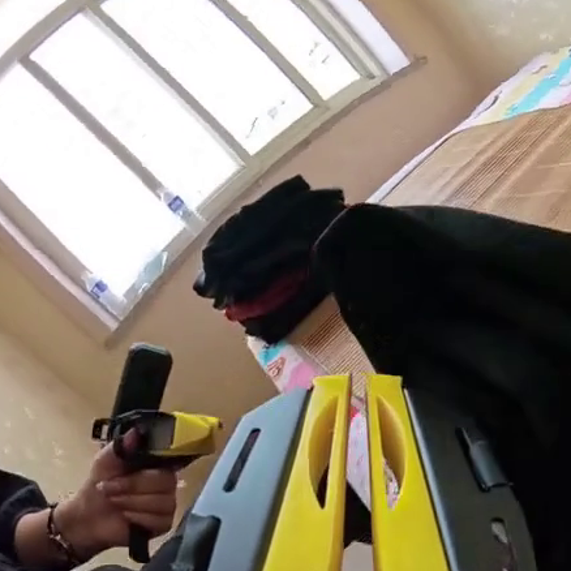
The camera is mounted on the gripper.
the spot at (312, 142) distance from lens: 1.550m.
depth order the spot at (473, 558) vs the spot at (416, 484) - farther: The spot at (416, 484).
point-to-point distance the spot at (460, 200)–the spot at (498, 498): 0.673m.
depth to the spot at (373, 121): 1.575m.
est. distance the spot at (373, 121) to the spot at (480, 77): 0.661m.
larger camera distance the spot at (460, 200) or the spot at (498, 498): The spot at (460, 200).
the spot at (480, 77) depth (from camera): 1.590m.
